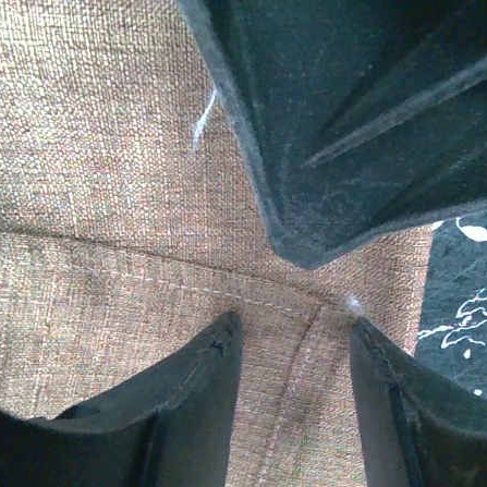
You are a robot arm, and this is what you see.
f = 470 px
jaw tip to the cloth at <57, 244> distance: 0.071m
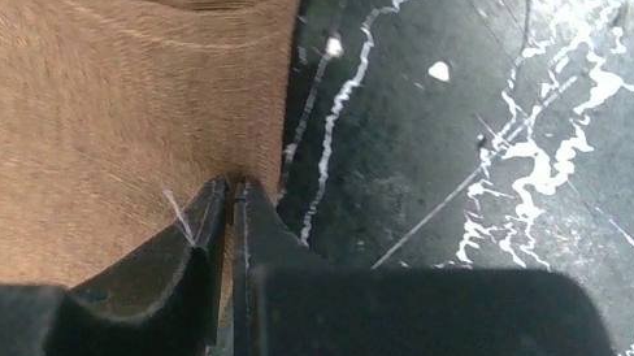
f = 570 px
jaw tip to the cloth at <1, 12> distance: 0.084m
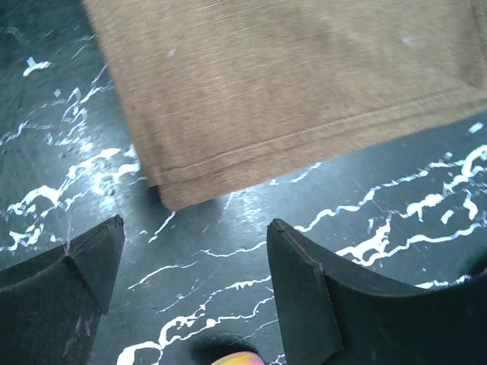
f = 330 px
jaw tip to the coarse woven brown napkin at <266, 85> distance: 0.113m
